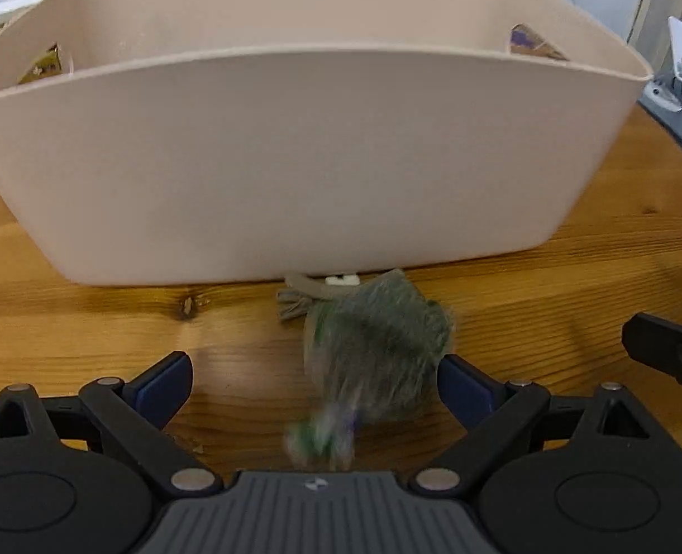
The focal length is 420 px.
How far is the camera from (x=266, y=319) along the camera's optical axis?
0.187 m

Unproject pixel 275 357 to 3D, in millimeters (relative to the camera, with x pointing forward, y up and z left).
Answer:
(176, -35, 28)

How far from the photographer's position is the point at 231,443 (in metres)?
0.152

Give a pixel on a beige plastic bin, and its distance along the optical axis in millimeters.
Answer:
(271, 156), 122 millimeters

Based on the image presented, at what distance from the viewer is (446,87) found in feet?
0.356

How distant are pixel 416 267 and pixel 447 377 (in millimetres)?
83

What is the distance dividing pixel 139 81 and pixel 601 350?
0.754 ft

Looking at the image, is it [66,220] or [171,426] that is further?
[171,426]

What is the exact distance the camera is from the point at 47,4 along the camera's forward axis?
0.158 metres

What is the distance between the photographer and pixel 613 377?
177 millimetres

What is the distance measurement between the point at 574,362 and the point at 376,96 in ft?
0.525

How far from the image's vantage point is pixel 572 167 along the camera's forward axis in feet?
0.505

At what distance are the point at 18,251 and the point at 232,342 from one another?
0.502 feet

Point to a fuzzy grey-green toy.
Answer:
[371, 352]

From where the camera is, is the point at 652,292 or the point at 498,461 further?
the point at 652,292

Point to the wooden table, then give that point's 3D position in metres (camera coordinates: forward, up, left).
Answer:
(36, 318), at (0.174, -0.024, 0.157)

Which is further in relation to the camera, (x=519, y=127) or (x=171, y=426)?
(x=171, y=426)

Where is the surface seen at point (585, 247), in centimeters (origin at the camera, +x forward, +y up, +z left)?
(22.9, 1.7, -15.3)

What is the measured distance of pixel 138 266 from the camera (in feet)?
0.540

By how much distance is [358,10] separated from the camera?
26.2 centimetres
